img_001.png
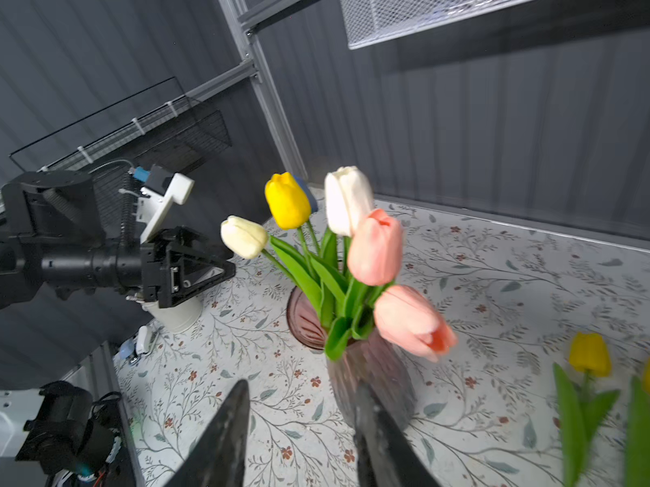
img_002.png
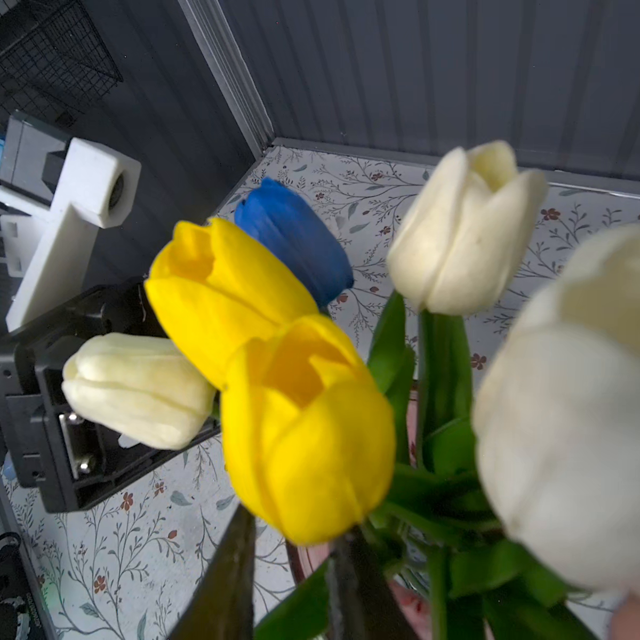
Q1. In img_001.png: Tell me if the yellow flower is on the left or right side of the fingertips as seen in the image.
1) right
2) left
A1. 1)

